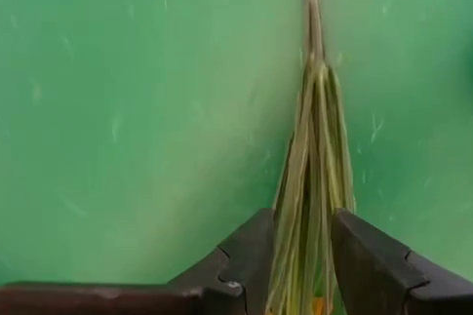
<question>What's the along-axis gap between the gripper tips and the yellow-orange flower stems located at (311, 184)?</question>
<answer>approx. 3.4 centimetres</answer>
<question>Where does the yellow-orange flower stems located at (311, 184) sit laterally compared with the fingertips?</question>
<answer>1.1 centimetres right</answer>
